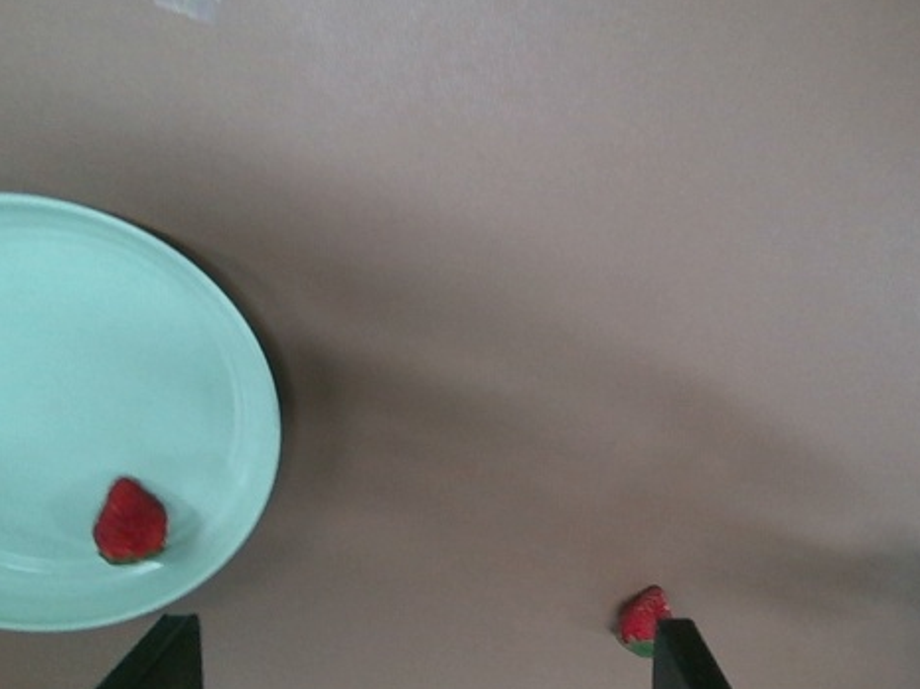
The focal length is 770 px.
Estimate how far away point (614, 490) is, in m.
0.405
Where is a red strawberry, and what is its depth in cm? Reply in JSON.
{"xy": [131, 524], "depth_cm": 33.6}
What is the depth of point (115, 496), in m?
0.340
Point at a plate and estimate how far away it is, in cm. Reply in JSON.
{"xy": [40, 354], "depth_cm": 32.8}
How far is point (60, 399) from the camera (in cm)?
33.5
